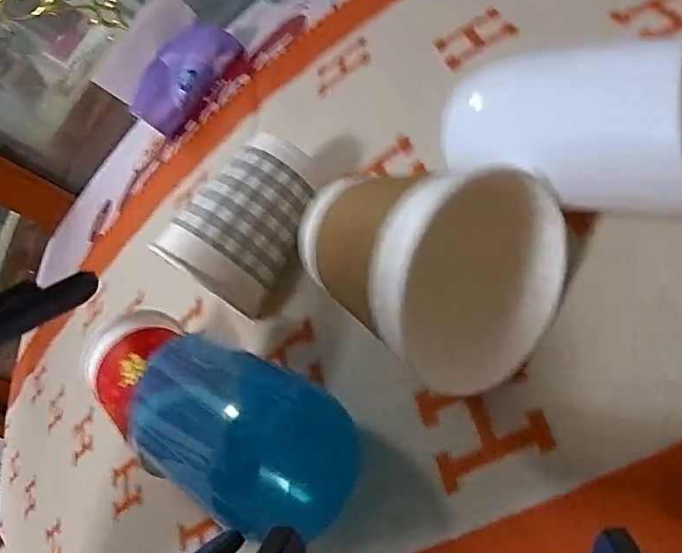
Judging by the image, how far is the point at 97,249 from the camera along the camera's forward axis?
60.7 cm

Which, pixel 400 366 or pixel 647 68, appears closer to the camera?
pixel 647 68

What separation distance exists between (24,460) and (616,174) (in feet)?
2.19

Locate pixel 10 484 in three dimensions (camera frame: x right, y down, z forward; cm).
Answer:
(-45.1, 23.6, 57.1)

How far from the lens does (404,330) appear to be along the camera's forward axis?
147 mm

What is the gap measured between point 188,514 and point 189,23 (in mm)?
526

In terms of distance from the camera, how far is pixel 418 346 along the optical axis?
6.02 inches

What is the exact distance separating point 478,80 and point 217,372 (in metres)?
0.15

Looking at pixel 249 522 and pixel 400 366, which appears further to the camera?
pixel 400 366

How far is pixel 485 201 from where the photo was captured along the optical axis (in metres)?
0.16

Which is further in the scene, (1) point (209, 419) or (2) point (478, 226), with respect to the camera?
(1) point (209, 419)

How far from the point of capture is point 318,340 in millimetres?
257

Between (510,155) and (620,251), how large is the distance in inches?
2.07

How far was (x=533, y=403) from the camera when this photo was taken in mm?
169

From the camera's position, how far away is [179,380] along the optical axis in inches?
8.53

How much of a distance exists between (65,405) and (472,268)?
0.47 m

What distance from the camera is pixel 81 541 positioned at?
362 millimetres

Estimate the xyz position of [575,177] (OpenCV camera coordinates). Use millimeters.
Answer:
(73, -35, 159)

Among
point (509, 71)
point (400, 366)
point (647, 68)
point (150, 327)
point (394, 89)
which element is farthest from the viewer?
point (394, 89)

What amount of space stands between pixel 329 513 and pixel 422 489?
0.04 meters

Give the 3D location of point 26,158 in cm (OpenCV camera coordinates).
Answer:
(-55.5, -23.4, 81.1)

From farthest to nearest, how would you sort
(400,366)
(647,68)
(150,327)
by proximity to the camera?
(150,327), (400,366), (647,68)

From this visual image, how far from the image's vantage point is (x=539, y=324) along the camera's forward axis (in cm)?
17.9
